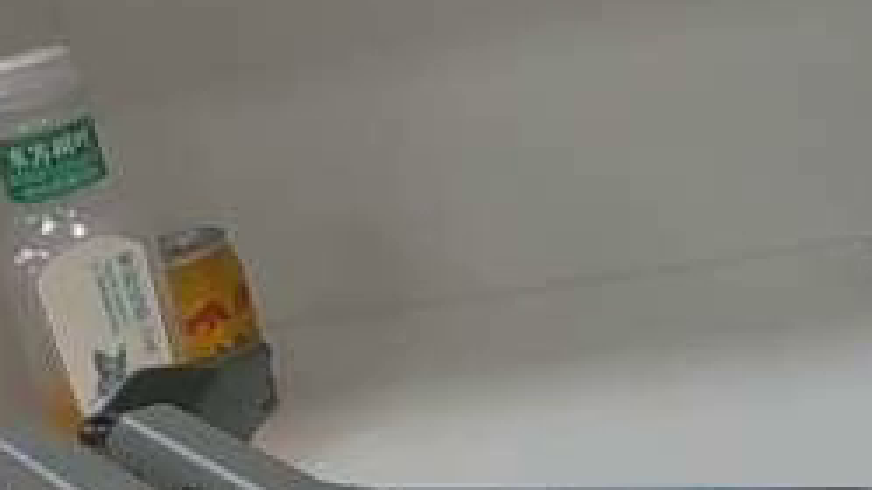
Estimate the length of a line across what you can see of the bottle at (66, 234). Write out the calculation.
Actual size ≈ 4.5 cm
Opposite edges: (9, 251), (123, 218)
Apparent size = sqrt((123 - 9)^2 + (251 - 218)^2) = 119 px
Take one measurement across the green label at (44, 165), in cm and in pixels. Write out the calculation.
Actual size ≈ 3.9 cm
Opposite edges: (0, 178), (101, 149)
Apparent size = sqrt((101 - 0)^2 + (178 - 149)^2) = 105 px
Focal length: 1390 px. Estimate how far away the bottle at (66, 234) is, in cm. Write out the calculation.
Distance = focal length * actual size / apparent size = 1390 * 4.5 / 119 = 52.6 cm
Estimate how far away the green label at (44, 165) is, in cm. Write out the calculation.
Distance = focal length * actual size / apparent size = 1390 * 3.9 / 105 = 51.6 cm
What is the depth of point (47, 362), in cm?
54.5
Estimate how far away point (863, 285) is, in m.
0.641
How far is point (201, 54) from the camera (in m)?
0.740
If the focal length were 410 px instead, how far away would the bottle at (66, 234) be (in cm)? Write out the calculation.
Distance = focal length * actual size / apparent size = 410 * 4.5 / 119 = 15.5 cm
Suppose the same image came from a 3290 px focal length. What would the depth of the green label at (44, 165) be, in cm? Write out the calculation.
Distance = focal length * actual size / apparent size = 3290 * 3.9 / 105 = 122.2 cm
